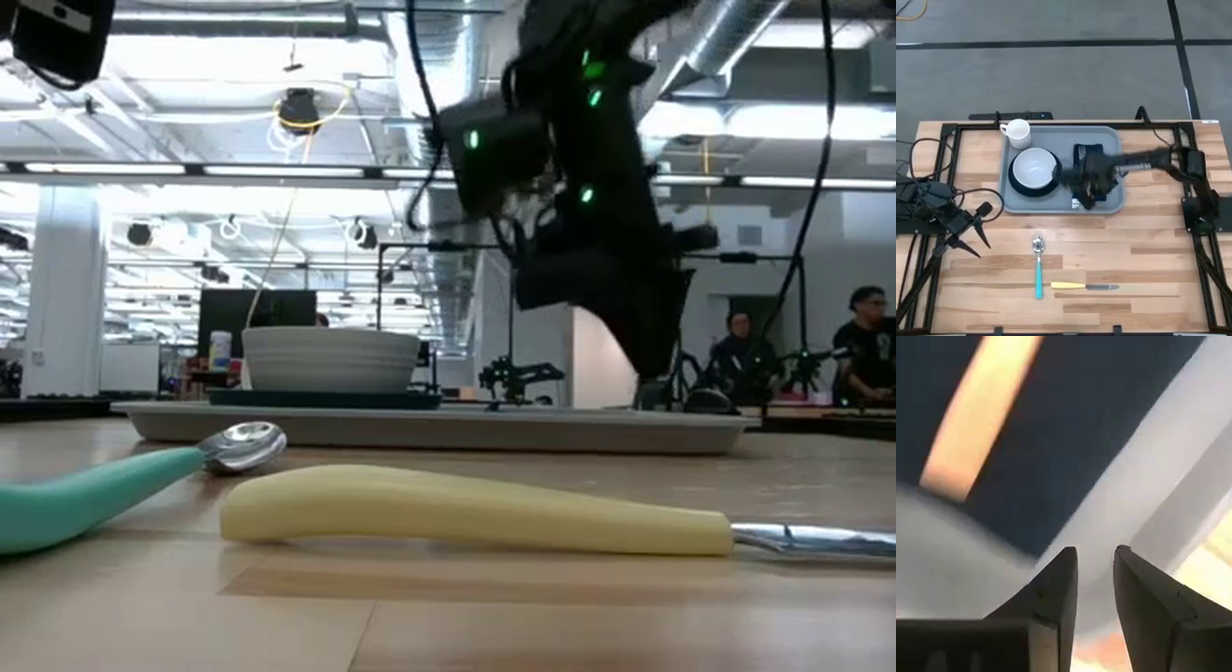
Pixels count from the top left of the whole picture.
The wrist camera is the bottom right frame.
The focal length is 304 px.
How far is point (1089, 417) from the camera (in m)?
0.137
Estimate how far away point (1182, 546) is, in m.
0.161
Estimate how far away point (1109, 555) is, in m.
0.170
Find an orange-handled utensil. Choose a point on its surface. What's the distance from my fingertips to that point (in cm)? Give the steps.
Where the fingertips would meet: pixel (1095, 557), depth ~ 10.9 cm
Orange-handled utensil: pixel (982, 409), depth ~ 10.8 cm
Ahead = object depth - fingertip depth = 10.8 - 10.9 = -0.1 cm
Right of the fingertips ~ -4.1 cm
Down from the fingertips ~ -5.3 cm
Total distance = sqrt(ahead**2 + right**2 + down**2) = sqrt((-0.1)**2 + (-4.1)**2 + (-5.3)**2) = 6.7 cm
